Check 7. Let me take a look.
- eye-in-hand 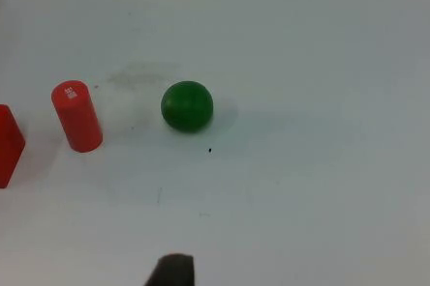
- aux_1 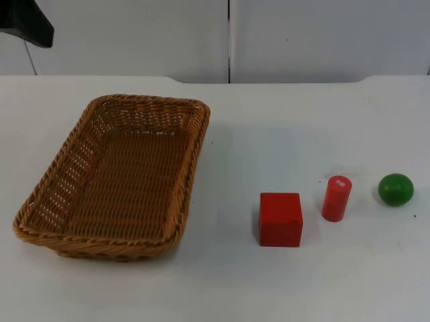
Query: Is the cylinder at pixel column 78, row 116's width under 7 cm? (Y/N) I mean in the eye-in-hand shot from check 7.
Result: Y.
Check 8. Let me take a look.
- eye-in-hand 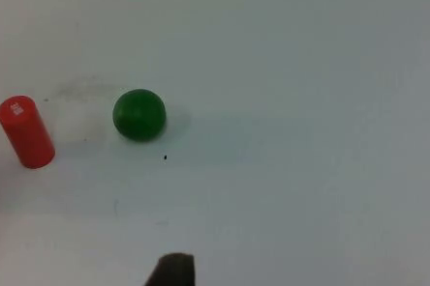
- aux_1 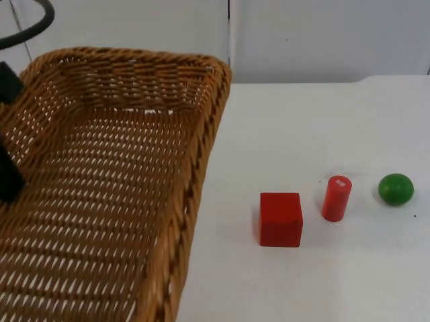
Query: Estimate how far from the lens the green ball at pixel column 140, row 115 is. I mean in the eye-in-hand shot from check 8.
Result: Roughly 47.5 cm from the viewpoint.
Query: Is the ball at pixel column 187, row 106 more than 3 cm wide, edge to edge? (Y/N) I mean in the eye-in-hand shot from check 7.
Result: Y.
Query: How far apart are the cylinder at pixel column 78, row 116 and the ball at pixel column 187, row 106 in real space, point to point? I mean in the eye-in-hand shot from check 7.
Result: That's roughly 8.6 cm.
